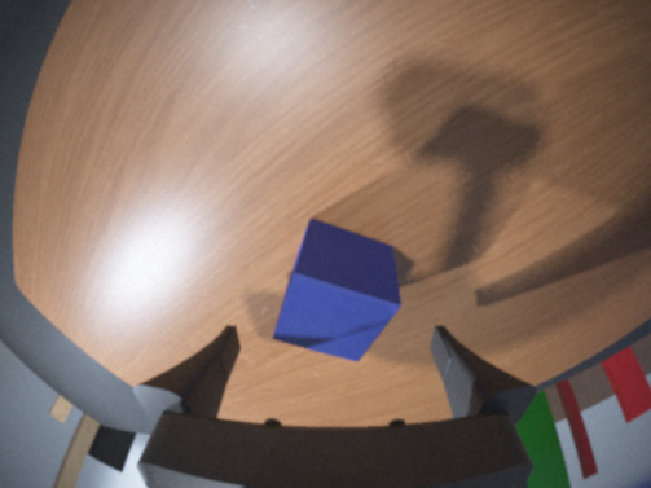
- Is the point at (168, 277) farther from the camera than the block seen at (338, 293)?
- yes
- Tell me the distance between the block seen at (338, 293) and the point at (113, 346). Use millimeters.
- approx 240 millimeters
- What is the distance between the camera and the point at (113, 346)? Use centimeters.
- Close to 20.0 centimeters.
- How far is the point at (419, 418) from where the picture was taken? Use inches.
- It's roughly 8.4 inches from the lens.
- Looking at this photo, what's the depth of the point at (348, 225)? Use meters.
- That's 0.113 meters.
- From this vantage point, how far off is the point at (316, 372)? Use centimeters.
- It's 17.6 centimeters away.
